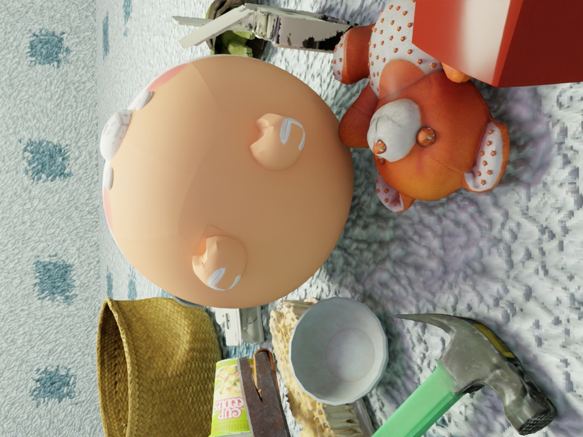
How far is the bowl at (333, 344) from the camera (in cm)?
56.5
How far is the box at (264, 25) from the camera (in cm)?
60.3
